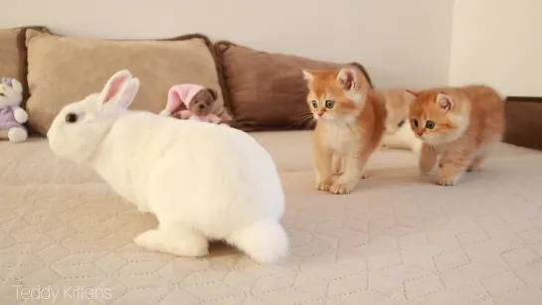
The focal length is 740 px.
Estimate, in the real 3D scene, the distance from the pink stuffed animal at (191, 102) to the brown throw pillow at (103, 60). [centimetres]
Answer: 24 centimeters
At what distance from the camera does the pink stuffed animal at (191, 102) appear in centimetres?
Answer: 158 centimeters
Tell me the distance between the dark brown pillow at (266, 86) and the fluffy orange kitten at (343, 125). [centimetres]
Answer: 59 centimeters
Which is further off, the fluffy orange kitten at (343, 125) or the brown throw pillow at (103, 60)?
Answer: the brown throw pillow
